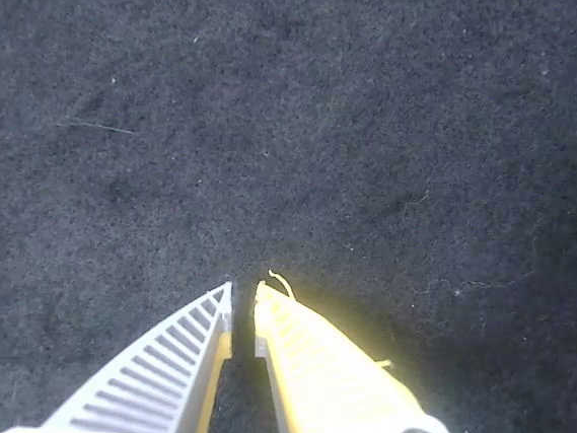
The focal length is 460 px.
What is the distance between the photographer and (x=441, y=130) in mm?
133

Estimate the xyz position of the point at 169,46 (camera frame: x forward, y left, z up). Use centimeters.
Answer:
(13.8, 3.5, 5.1)

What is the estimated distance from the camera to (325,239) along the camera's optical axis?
13.4cm

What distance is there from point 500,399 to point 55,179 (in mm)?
141

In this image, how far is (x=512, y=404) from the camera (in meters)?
0.125

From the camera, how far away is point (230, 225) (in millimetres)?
135

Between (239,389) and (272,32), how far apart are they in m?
0.103

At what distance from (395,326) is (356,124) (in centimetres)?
5.8

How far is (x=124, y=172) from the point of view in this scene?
137 mm

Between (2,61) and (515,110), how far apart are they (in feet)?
0.502

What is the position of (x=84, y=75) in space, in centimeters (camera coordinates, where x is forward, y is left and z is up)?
(13.9, 6.1, 4.2)

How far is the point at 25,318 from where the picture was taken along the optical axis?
137 mm

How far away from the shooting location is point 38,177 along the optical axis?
13.8 cm

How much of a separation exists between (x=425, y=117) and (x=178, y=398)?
0.099 m

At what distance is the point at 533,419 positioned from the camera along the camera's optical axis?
125 mm

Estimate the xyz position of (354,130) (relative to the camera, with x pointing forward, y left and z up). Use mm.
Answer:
(135, -19, 25)

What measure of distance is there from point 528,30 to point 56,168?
0.472 ft

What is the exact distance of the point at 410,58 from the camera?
13.5cm
